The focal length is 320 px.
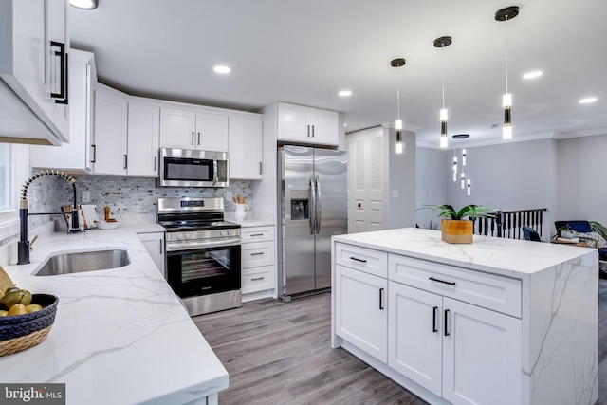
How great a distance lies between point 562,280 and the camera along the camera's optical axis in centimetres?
162

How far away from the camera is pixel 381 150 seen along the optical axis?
508 cm

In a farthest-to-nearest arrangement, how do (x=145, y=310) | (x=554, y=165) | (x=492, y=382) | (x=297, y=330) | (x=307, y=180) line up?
(x=554, y=165) → (x=307, y=180) → (x=297, y=330) → (x=492, y=382) → (x=145, y=310)

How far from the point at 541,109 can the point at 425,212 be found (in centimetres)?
322

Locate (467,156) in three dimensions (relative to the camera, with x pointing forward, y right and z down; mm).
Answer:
(7469, 3815, -1084)

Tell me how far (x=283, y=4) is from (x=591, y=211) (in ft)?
22.3

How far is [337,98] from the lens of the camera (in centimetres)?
370

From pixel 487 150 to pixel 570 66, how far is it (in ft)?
15.0

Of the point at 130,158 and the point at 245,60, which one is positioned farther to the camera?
the point at 130,158

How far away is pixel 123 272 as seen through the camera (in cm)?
148

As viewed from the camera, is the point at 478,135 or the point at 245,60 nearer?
the point at 245,60

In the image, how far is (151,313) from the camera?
3.24ft

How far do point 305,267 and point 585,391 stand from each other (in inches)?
104

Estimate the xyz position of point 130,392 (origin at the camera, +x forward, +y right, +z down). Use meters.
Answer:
(0.60, -0.33, 0.36)

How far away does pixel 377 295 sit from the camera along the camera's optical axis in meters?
2.17

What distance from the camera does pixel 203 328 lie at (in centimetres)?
301

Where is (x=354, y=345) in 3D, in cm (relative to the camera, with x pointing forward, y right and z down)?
(246, 39, 110)

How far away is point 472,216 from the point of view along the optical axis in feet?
7.48

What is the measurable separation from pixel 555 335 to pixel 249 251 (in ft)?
9.39

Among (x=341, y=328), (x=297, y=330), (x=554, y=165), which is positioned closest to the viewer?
(x=341, y=328)

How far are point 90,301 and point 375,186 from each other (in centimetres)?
454

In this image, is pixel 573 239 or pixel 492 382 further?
pixel 573 239

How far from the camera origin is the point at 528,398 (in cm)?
142
